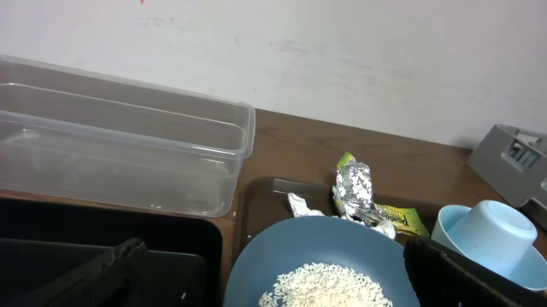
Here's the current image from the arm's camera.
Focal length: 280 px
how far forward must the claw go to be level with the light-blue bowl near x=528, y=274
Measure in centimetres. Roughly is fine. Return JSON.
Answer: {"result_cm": 15}
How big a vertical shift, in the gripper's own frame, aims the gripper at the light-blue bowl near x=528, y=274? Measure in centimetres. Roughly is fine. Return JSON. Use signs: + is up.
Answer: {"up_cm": -18}
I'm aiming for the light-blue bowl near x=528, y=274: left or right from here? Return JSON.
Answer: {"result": "right"}
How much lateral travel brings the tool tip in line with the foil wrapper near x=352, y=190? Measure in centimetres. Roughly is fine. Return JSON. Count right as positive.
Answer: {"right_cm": 10}
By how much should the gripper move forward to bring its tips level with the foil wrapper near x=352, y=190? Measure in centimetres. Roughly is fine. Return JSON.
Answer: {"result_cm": 24}
